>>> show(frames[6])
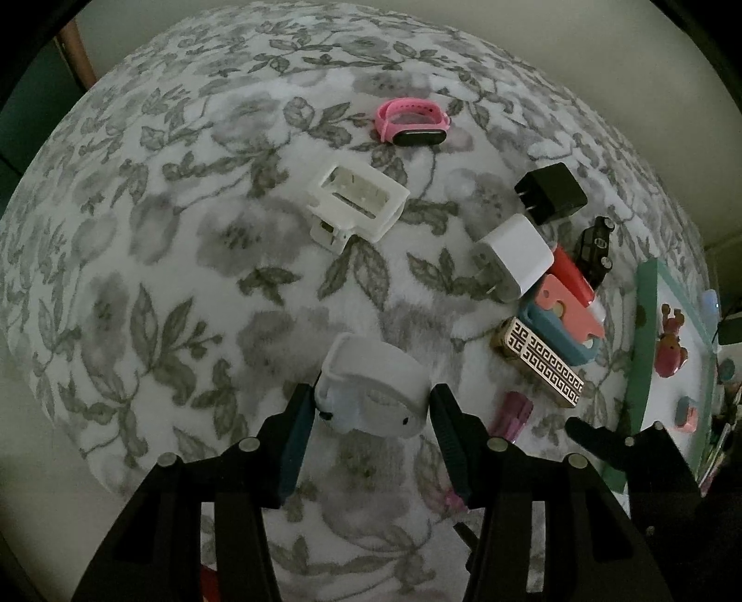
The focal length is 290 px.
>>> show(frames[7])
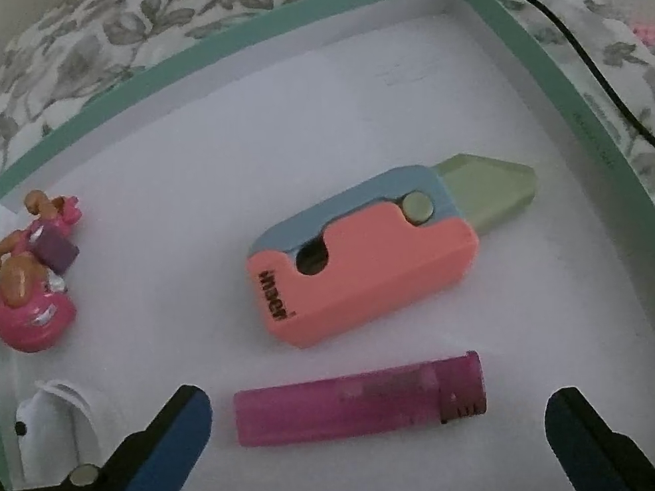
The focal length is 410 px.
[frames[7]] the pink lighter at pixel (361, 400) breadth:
0.020 metres
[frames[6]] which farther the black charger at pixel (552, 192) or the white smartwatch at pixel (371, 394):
the black charger
